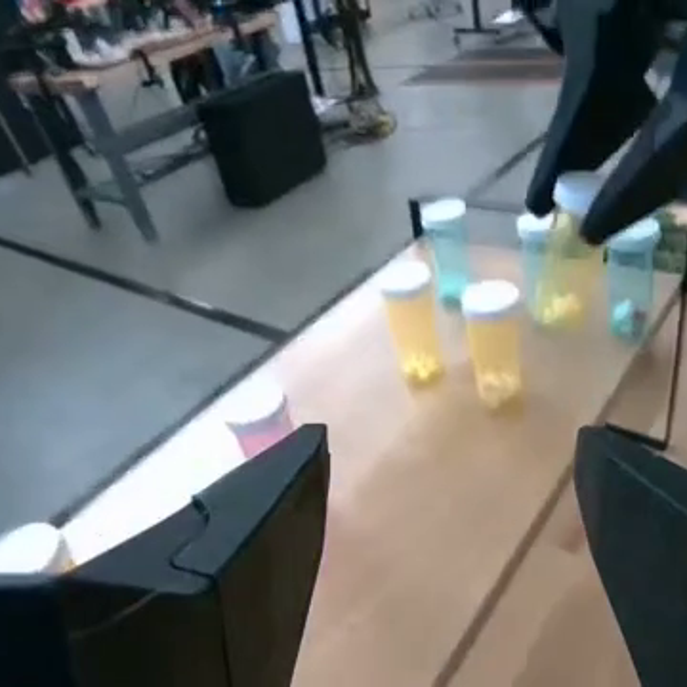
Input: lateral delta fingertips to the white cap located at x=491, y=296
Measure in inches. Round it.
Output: Estimate: 1 in right.
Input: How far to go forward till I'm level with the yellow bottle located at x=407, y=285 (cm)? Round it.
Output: Around 20 cm to go.
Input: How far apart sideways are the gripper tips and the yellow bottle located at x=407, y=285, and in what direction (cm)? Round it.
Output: From here, 1 cm left.
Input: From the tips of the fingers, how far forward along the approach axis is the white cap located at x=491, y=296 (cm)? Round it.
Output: It's 18 cm.
